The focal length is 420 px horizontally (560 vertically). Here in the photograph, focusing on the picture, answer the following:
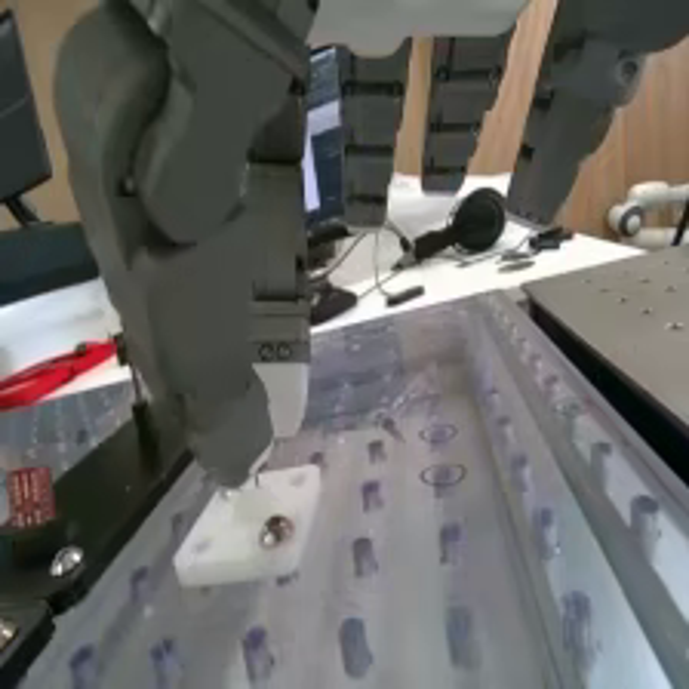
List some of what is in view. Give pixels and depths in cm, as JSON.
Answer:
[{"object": "block", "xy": [256, 527], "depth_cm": 13.3}, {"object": "bar", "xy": [112, 530], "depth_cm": 15.5}]

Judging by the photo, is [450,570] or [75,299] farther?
[75,299]

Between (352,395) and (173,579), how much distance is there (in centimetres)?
11.8

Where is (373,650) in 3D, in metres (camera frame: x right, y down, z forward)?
(0.006, 0.054, 0.097)

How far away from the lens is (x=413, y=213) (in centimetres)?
100.1

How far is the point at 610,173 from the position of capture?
7.431 ft

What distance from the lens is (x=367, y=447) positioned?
176mm

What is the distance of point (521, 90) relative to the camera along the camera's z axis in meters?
2.216

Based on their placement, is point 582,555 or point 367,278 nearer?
point 582,555

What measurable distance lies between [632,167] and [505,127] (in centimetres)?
72.2

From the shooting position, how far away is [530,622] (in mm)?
94

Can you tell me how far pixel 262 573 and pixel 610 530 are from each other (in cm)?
9.5

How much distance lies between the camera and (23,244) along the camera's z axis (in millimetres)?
1143

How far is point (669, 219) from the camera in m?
2.227

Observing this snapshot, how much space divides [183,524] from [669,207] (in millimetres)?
2730

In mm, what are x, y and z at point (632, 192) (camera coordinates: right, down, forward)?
(1443, -580, 2130)

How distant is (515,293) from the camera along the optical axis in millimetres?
607

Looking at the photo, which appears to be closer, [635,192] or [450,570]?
[450,570]
